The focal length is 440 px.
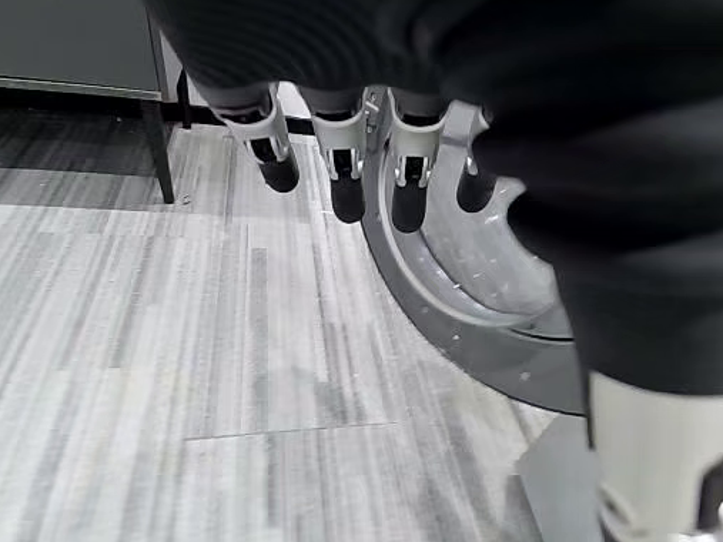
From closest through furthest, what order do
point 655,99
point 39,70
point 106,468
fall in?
point 655,99
point 106,468
point 39,70

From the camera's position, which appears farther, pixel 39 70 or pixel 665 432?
pixel 39 70

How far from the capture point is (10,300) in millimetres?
724

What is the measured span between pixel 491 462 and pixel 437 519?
0.418 feet

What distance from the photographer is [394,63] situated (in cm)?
7.9

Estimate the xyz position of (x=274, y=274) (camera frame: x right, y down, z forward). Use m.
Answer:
(-0.167, 0.008, 0.868)

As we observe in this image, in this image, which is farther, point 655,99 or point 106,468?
point 106,468

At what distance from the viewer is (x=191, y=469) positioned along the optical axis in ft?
1.845

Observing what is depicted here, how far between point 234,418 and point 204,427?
39 millimetres

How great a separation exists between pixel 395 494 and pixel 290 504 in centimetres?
13.7

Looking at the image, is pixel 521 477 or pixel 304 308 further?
pixel 304 308

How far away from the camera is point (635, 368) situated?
0.069m

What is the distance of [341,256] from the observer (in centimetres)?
94.9

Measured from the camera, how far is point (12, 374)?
627 millimetres

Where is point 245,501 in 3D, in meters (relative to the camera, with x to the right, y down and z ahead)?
(-0.142, 0.284, 0.542)

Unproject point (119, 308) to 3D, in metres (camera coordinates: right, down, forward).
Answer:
(-0.391, 0.063, 0.747)

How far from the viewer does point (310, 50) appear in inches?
3.11

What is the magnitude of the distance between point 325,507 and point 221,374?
0.831 feet

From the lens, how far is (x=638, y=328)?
65 mm

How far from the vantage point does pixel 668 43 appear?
4.7 cm

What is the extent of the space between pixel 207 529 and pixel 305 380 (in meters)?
0.242

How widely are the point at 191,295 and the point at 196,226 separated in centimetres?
19.7

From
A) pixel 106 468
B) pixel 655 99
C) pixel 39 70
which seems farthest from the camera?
pixel 39 70
